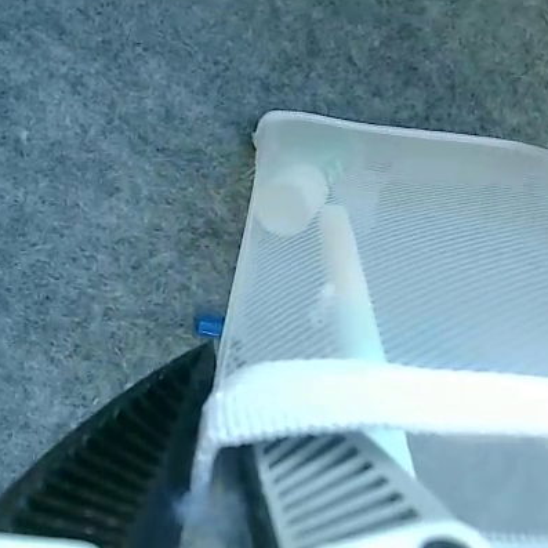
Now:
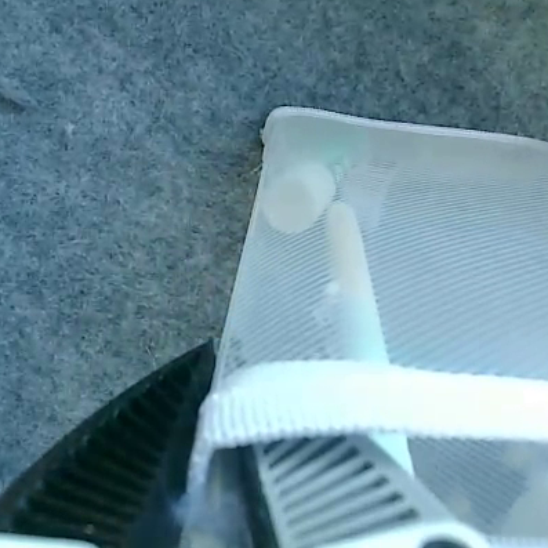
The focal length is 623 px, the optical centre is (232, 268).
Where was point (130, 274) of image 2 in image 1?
[94, 276]
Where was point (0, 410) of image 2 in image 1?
out of view
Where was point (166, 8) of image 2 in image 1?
[113, 9]
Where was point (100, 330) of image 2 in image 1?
[68, 335]
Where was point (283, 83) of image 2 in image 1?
[236, 75]
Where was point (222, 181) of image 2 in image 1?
[181, 177]
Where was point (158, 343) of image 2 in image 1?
[127, 343]
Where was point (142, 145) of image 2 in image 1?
[98, 147]
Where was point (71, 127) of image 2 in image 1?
[25, 134]
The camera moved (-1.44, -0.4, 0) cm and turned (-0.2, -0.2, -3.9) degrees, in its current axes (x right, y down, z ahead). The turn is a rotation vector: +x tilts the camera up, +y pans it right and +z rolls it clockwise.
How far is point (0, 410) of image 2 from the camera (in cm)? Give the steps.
In image 1: out of view, so can't triangulate
Depth ≈ 27.1 cm
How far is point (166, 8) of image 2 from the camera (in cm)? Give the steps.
In image 1: (113, 9)
Lens distortion: small
Corrected for the turn = (113, 9) rotated by (0.2, 0.2, 3.9) degrees = (133, -1)
Shift in x = 133 - 166 = -33 px
Pixels from centre = 133 - 232 = -99 px
Depth = (focal length * move right - pixels from centre * move ahead) / shift = (623 * (-1.44) - (-99) * 0) / (-33) = (-897.12 - 0) / (-33) = -897.12 / (-33) = 27.2 cm
